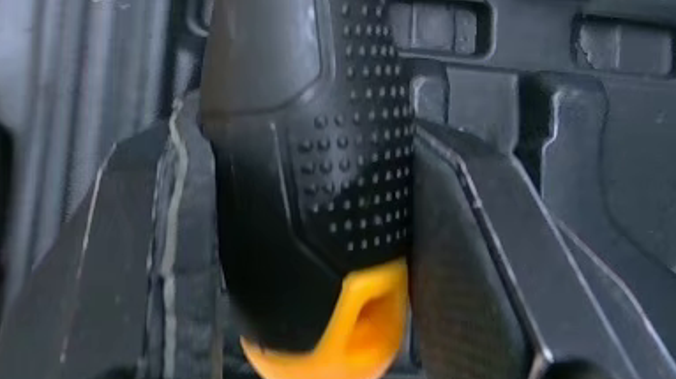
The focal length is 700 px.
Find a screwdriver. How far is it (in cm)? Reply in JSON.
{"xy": [302, 104], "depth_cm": 7.7}
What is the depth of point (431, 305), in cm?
7.6
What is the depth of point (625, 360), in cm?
5.6
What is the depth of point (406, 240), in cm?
8.1
